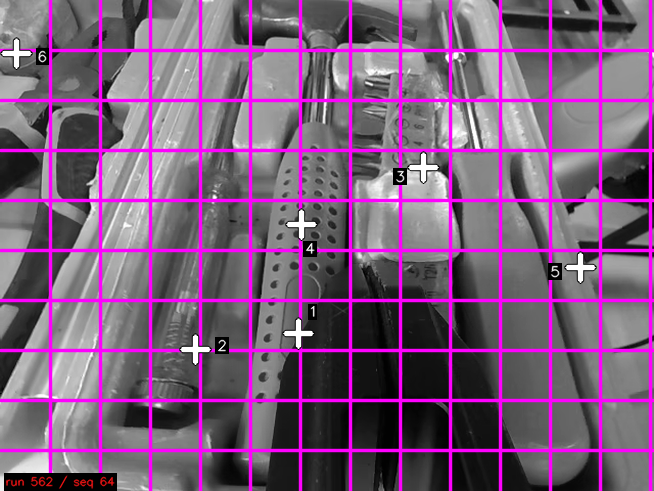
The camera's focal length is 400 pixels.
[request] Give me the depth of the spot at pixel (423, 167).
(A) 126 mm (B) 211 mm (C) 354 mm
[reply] A
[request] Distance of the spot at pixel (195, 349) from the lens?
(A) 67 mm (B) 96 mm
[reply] B
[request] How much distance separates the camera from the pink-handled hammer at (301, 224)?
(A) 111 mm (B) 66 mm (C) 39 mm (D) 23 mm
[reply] A
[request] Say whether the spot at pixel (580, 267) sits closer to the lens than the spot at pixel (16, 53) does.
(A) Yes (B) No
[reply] A
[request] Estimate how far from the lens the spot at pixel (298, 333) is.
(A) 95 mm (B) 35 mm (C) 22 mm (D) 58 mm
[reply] A
